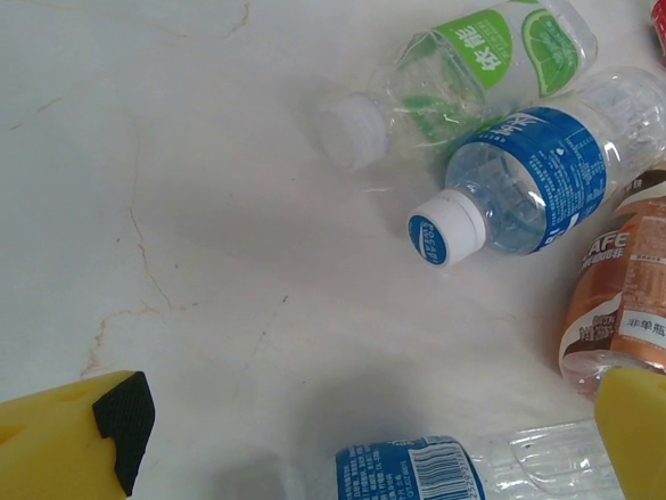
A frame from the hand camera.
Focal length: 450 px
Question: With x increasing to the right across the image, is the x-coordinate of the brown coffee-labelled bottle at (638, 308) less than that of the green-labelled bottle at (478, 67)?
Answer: no

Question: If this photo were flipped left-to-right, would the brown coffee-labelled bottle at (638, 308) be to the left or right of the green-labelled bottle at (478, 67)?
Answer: left

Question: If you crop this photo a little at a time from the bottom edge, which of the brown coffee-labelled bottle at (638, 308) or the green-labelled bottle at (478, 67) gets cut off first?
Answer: the brown coffee-labelled bottle

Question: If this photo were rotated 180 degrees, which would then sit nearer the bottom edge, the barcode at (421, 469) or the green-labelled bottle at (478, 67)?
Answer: the green-labelled bottle

